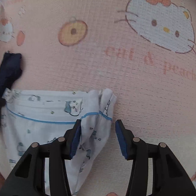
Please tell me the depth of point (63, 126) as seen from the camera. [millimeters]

Approx. 151 millimeters

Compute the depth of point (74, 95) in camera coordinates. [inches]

Approx. 6.3 inches

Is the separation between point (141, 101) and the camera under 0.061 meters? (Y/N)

N

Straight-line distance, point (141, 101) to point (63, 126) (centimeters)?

Approx. 14.1 centimeters

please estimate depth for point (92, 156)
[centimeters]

Approx. 12.2 centimeters

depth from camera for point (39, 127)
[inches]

Approx. 6.1 inches

